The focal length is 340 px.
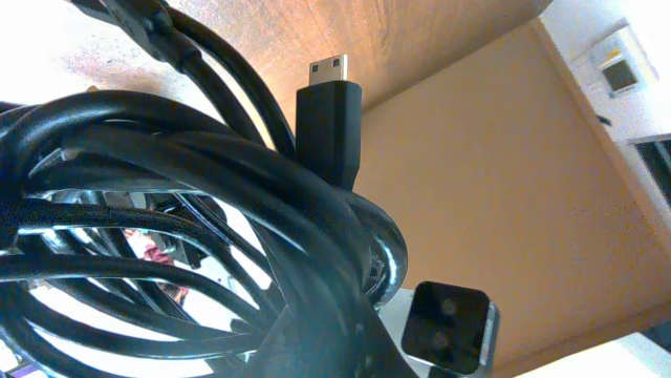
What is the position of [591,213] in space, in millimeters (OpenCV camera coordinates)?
(651, 62, 859)

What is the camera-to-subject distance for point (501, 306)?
0.894 meters

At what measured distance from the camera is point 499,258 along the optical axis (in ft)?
2.935

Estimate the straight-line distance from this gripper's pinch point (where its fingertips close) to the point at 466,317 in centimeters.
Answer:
11.4

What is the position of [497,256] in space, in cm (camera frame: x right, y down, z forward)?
(42.5, 17.8, 89.5)

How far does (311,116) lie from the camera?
0.101 metres

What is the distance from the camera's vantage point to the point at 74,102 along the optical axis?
0.077 metres

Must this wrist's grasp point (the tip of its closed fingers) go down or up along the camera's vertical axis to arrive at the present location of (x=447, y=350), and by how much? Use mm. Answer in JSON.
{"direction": "down", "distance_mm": 50}

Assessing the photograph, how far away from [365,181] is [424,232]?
0.214 metres

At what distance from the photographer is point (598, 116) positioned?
84.3 centimetres

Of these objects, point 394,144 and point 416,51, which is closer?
point 416,51

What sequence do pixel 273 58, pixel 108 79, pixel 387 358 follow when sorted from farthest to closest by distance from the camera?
pixel 273 58
pixel 108 79
pixel 387 358

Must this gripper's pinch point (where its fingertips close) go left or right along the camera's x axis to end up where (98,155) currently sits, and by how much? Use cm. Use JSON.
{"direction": "left", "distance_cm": 5.5}

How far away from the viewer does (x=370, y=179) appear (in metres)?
0.958

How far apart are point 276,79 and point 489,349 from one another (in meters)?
0.406

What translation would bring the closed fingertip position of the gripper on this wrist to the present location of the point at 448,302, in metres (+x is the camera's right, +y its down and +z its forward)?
(0.063, 0.029, 0.093)

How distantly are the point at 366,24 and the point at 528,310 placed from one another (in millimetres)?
828

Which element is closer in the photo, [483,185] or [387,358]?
[387,358]

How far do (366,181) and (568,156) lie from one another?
525 millimetres

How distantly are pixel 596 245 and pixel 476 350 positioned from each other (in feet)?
2.984

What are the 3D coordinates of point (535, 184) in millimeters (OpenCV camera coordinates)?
(517, -13, 881)

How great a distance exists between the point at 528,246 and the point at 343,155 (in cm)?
94.2

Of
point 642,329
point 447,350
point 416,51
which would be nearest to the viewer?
point 447,350

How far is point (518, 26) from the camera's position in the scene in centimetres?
87.4

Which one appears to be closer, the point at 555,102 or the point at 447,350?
the point at 447,350

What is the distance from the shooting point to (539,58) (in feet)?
2.871

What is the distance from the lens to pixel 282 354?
61 mm
